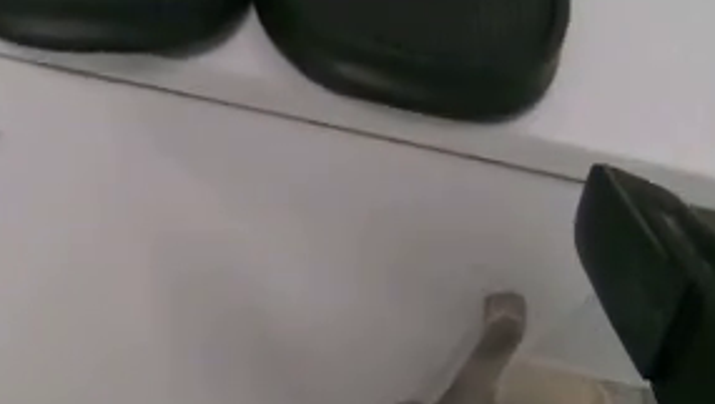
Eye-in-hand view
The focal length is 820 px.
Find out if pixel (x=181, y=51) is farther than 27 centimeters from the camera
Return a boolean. False
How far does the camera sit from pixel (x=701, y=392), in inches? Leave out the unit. 4.1
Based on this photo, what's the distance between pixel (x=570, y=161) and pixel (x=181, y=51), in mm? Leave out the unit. 94
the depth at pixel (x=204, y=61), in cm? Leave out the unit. 18.3
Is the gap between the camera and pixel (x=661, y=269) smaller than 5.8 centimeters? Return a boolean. False
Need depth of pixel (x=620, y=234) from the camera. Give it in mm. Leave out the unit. 123
